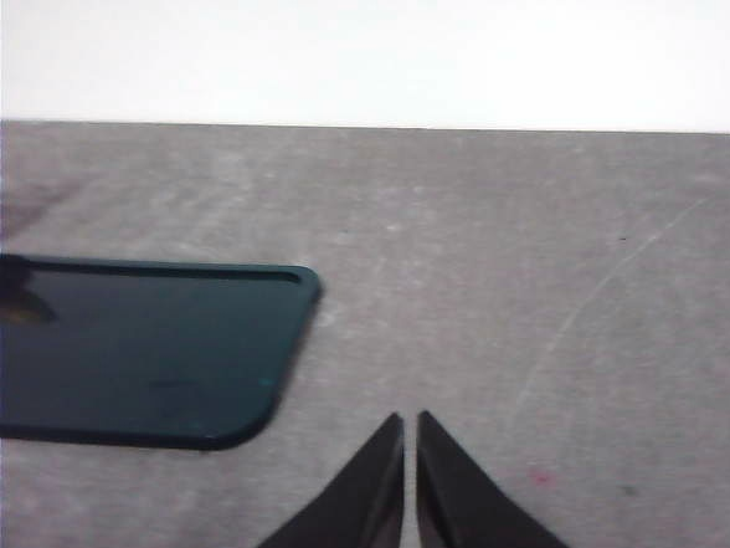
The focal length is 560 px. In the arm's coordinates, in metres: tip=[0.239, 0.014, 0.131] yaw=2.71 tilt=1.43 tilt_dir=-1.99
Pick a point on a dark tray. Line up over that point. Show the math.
Dark tray: at (138, 349)
Going straight down, the gripper lands: below the image
Gap right in the image ≈ -0.166 m
Gap up in the image ≈ 0.181 m
Image right, in the arm's axes = (cos(yaw), sin(yaw)) = (cos(2.71), sin(2.71)) = (-0.908, 0.418)
Image up, in the arm's axes = (-sin(yaw), cos(yaw)) = (-0.418, -0.908)
Move = gap right · image right + gap up · image up = -0.166 · (-0.908, 0.418) + 0.181 · (-0.418, -0.908) = (0.075, -0.234) m
Target = tip + move = (0.239, 0.014) + (0.075, -0.234) = (0.314, -0.220) m
Distance to move = √(0.075² + (-0.234)²) = 0.246 m
Lined up before moving (within 0.02 m)? 0.246 ≥ 0.02, so no
